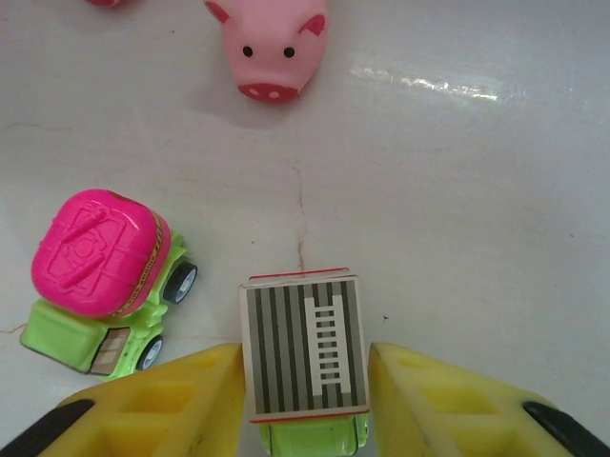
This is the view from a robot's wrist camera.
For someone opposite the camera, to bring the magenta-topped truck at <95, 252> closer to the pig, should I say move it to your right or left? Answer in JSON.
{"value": "left"}
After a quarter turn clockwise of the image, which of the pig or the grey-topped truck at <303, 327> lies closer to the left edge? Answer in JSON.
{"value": "the grey-topped truck"}
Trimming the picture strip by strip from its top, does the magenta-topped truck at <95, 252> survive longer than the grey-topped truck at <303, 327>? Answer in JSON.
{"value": "no"}
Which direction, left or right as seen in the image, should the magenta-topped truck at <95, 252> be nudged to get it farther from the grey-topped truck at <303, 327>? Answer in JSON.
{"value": "left"}
